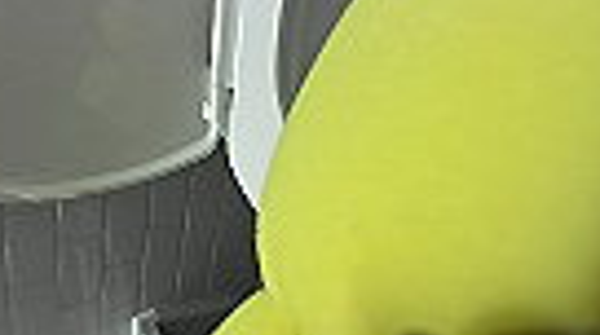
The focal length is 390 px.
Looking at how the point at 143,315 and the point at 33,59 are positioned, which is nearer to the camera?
the point at 33,59

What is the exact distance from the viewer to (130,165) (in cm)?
41.5

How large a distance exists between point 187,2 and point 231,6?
4.7 centimetres

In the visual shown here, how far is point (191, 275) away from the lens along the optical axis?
37.34 inches

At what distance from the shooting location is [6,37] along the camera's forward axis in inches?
13.42

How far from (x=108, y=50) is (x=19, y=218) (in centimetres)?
45.6

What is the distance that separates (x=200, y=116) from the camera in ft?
1.424

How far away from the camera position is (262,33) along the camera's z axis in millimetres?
371

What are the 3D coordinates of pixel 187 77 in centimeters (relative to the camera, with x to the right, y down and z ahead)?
(-12.3, -9.9, 41.6)

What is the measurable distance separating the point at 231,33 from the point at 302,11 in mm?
77

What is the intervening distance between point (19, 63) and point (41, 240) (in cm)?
46.9

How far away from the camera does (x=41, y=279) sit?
28.93 inches

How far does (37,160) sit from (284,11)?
0.284 m

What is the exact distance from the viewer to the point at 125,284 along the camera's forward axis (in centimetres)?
85.1

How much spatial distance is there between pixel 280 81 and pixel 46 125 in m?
0.234

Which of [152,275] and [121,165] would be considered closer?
[121,165]

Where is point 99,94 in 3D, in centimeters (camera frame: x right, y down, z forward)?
(-20.5, -7.4, 38.7)

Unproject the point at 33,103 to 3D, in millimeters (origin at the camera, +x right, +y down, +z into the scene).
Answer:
(-257, -62, 363)

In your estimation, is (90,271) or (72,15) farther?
(90,271)

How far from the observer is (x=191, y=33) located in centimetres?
40.4

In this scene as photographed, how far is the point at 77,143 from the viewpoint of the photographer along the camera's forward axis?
388 mm
